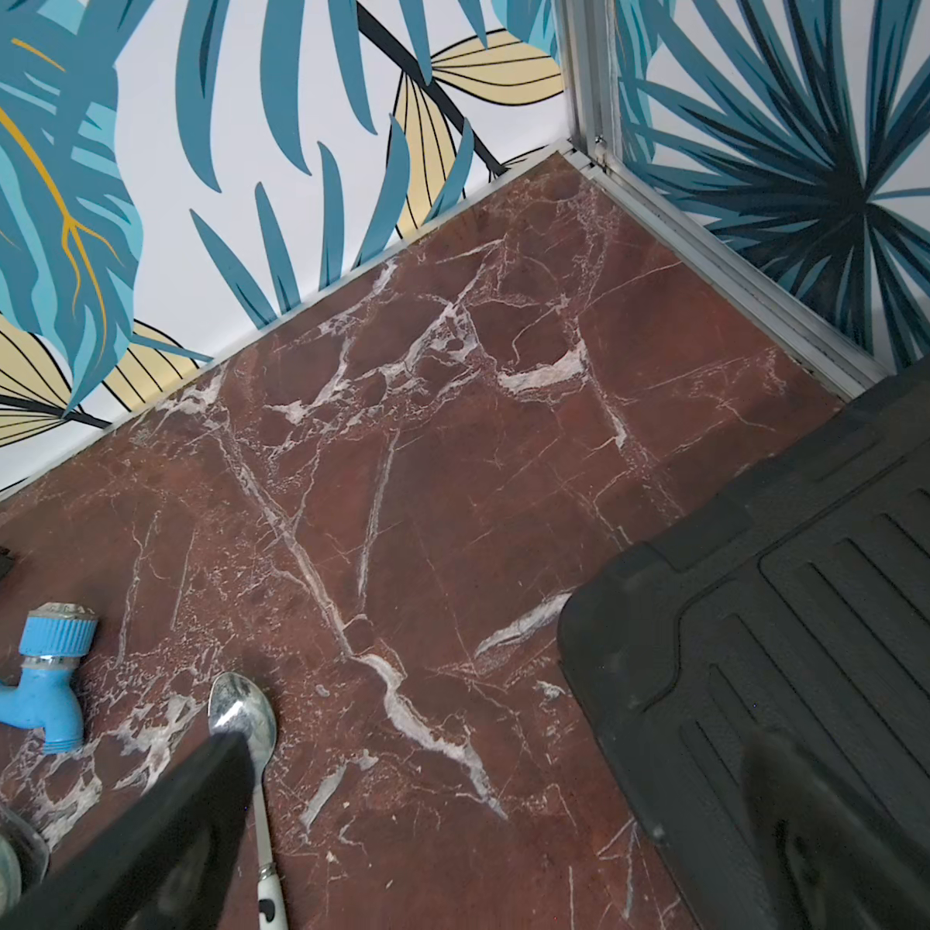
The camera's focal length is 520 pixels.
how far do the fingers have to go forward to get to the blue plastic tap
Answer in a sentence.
Depth-wise, along the approach, the blue plastic tap lies in front of the fingers by 6 inches.
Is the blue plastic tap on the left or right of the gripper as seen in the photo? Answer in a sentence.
To reach the blue plastic tap, the hand has to go left.
